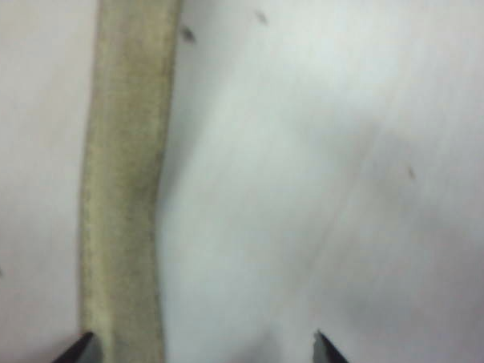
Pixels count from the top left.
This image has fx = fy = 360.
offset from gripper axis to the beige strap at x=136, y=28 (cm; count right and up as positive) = [-1.7, 7.1]
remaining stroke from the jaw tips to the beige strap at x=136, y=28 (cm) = 3.8
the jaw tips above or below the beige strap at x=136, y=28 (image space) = below
